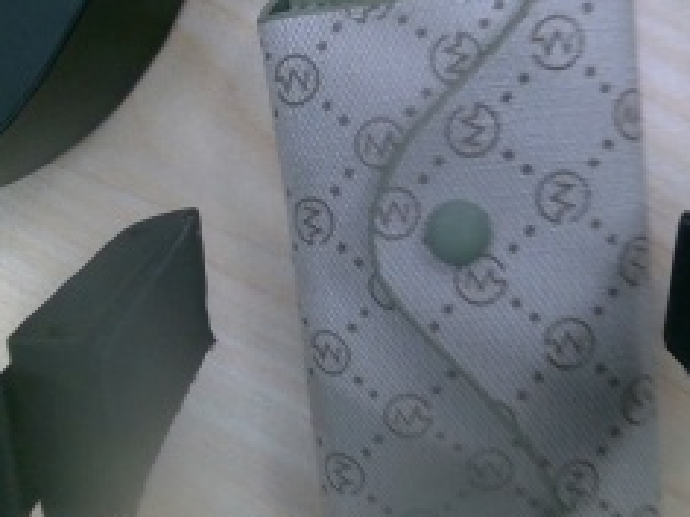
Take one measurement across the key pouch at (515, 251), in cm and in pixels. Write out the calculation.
Real size ≈ 5.9 cm
Endpoints: (297, 268), (646, 241)
Size in the image = sqrt((646 - 297)^2 + (268 - 241)^2) = 350 px
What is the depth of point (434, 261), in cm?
10.1
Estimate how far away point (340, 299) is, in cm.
11.0
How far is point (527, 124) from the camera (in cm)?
9.8
